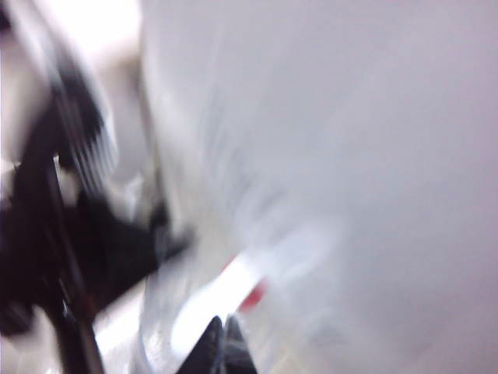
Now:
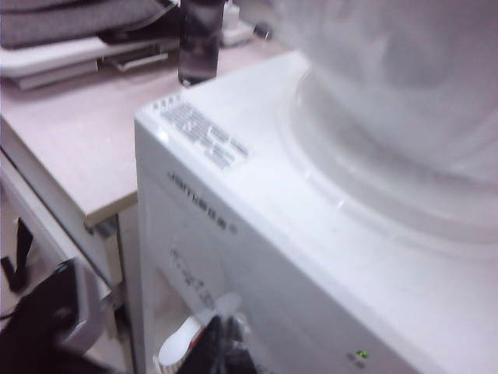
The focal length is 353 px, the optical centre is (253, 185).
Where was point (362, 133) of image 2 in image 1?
out of view
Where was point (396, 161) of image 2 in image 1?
out of view
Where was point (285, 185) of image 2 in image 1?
out of view
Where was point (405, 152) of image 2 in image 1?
out of view
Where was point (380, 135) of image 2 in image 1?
out of view
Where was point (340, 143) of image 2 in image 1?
out of view
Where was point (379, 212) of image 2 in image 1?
out of view
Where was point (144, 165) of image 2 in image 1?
out of view
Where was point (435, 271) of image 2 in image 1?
out of view
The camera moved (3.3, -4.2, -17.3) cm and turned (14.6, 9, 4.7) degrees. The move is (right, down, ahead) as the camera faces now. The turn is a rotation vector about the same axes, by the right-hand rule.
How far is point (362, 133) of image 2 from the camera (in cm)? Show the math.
Match in image 1: out of view, so can't triangulate
Depth ~ 23.1 cm
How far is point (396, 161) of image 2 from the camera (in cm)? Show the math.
Match in image 1: out of view, so can't triangulate
Depth ~ 21.9 cm
